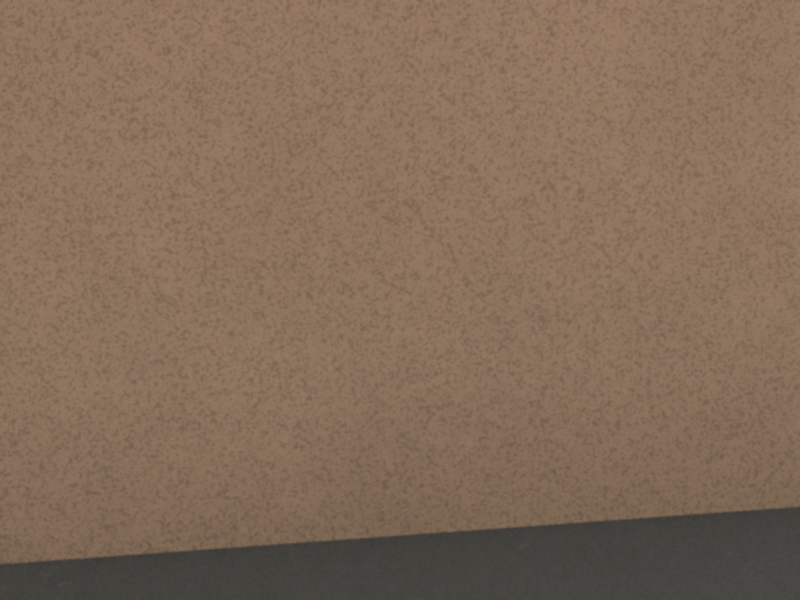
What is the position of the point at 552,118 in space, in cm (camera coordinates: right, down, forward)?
(4.1, -4.8, 69.6)

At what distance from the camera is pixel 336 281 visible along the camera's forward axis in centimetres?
69.9

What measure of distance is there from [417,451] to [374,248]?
0.059m

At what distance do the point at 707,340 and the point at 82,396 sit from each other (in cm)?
17.2

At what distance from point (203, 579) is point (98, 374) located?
6.1 cm

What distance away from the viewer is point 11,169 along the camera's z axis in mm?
677

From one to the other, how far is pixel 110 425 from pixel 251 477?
0.041 meters

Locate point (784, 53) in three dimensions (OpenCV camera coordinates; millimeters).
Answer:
(103, -66, 701)

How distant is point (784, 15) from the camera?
0.698 metres

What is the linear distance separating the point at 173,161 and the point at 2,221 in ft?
0.155

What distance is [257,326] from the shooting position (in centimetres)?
69.9

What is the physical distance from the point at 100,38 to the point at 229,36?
0.109ft

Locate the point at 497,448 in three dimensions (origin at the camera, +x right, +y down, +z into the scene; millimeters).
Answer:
(27, 41, 719)

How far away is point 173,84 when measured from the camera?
2.222 ft

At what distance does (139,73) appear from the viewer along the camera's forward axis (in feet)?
2.214

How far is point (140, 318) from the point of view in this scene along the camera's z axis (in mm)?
693

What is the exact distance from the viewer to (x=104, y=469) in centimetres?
70.3

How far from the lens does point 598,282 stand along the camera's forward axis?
27.97 inches
